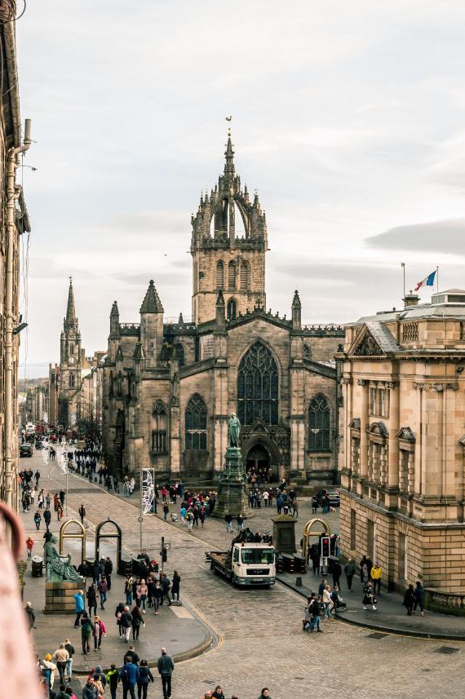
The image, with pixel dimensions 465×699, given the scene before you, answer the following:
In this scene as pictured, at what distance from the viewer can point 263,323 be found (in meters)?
75.4

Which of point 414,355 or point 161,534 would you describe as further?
point 161,534

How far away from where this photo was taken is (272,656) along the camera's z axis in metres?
27.3

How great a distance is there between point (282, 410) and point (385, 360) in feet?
125

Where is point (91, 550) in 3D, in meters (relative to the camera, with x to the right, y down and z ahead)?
(-6.58, 9.42, 45.71)

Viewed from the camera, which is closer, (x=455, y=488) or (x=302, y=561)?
(x=455, y=488)

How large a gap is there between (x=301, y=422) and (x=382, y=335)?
121 feet

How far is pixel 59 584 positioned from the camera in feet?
104

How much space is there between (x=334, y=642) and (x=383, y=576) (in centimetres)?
872

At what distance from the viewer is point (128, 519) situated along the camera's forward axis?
56.9m

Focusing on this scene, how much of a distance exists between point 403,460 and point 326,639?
9.31 m

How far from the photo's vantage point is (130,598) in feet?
107

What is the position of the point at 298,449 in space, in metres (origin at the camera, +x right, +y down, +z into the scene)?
(5.09, 7.68, 74.74)

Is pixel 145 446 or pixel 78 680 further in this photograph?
pixel 145 446

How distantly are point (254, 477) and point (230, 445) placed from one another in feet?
43.9

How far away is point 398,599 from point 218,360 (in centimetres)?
4010

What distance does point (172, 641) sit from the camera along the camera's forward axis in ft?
94.0

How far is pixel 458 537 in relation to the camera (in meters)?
33.9

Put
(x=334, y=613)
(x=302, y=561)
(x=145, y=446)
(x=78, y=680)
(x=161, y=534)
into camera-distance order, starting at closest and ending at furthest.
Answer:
(x=78, y=680), (x=334, y=613), (x=302, y=561), (x=161, y=534), (x=145, y=446)

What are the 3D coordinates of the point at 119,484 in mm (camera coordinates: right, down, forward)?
(-8470, 10093, 73275)

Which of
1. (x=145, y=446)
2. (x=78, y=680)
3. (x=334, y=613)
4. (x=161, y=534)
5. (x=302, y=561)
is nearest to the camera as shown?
(x=78, y=680)

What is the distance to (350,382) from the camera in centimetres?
4289

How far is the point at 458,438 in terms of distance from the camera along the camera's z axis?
34.3 m
